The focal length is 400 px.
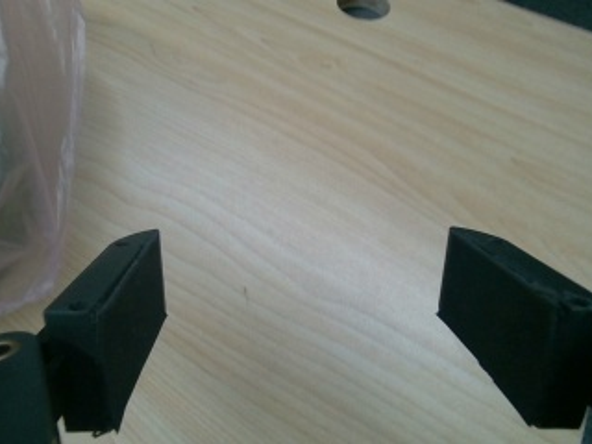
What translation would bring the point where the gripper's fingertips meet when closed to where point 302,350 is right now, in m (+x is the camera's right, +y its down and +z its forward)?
(0.003, 0.062, 0.101)

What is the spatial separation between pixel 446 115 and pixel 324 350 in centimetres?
20.3

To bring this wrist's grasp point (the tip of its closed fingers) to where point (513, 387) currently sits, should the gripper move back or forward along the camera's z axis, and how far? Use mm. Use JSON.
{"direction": "back", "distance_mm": 35}

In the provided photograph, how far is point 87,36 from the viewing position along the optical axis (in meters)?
0.322

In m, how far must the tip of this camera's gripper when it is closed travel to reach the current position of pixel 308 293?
0.123

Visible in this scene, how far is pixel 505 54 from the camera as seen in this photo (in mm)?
357

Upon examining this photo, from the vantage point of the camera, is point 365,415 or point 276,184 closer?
point 365,415

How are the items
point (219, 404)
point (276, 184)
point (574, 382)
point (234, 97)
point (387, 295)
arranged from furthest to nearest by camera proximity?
point (234, 97), point (276, 184), point (387, 295), point (219, 404), point (574, 382)

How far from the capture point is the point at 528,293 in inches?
2.93

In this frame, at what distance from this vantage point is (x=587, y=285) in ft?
0.825

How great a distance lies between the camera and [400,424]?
0.202m

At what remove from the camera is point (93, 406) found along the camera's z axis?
0.066 meters

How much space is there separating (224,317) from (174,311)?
0.091 ft

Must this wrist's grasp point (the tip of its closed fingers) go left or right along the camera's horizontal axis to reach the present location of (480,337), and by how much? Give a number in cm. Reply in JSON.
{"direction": "right", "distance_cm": 3.8}

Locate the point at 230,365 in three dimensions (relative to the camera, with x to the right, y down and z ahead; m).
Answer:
(-0.034, 0.074, 0.206)

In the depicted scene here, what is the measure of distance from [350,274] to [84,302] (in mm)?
187

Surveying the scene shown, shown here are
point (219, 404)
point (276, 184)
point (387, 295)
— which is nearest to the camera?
point (219, 404)

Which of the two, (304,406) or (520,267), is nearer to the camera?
(520,267)

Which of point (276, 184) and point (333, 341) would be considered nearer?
point (333, 341)

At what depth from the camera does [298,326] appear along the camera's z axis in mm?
220

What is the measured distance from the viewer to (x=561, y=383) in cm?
7.1

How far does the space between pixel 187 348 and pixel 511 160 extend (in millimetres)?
253

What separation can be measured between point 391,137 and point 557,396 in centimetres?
24.3

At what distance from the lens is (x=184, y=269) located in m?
0.229

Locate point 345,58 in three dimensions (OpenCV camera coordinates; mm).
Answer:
(40, -136, 336)

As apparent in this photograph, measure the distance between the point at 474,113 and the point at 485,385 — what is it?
7.86 inches

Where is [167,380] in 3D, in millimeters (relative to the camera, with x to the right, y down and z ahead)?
(-65, 80, 199)
